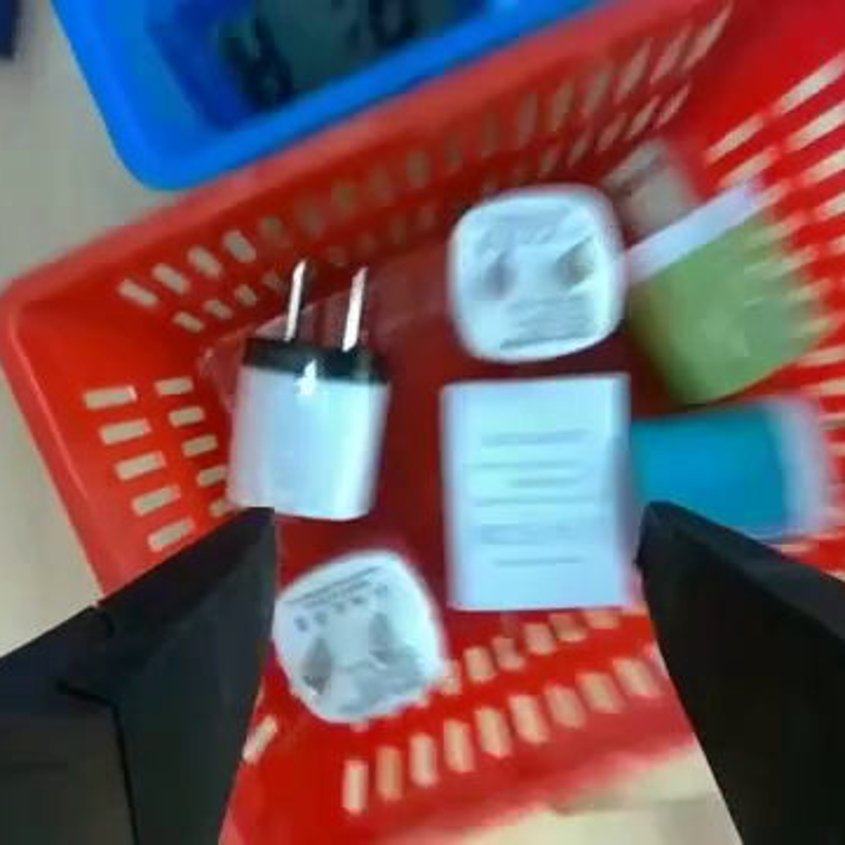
If I want to set a napkin beside the white charger @ x=315, y=388 on the side facing the light blue charger @ x=731, y=461, which side of the white charger @ x=315, y=388 is that in the image, right or left? right
Would the light blue charger @ x=731, y=461 sit on the right once the photo is rotated through 180 degrees? no
Would a person facing the camera need to reach to their right to get the red basket @ x=764, y=83? no
Drag the red basket @ x=764, y=83 horizontally toward the nearest side edge of the frame. Which of its sides is at the front, left or right? right
